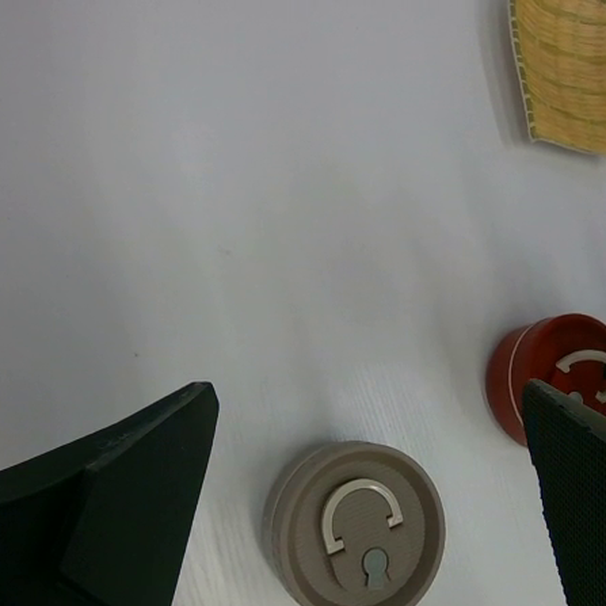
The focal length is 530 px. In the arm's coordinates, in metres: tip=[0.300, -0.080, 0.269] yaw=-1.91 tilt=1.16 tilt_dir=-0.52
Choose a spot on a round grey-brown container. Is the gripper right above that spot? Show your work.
Round grey-brown container: pixel (349, 502)
Going straight down, the gripper lands at: (233, 435)
Offset right in the picture: about 0.067 m
Offset up in the picture: about -0.043 m
Picture right, in the arm's axes = (cos(yaw), sin(yaw)) = (cos(-1.91), sin(-1.91)) = (-0.333, -0.943)
Picture up, in the arm's axes = (-sin(yaw), cos(yaw)) = (0.943, -0.333)
Move = offset right * picture right + offset up * picture up = 0.067 * (-0.333, -0.943) + (-0.043) * (0.943, -0.333) = (-0.063, -0.049) m
Target = tip + move = (0.300, -0.080) + (-0.063, -0.049) = (0.237, -0.129) m
Distance to move = sqrt((-0.063)^2 + (-0.049)^2) = 0.080 m
Lined up (within 0.02 m)? 0.080 >= 0.02, so no
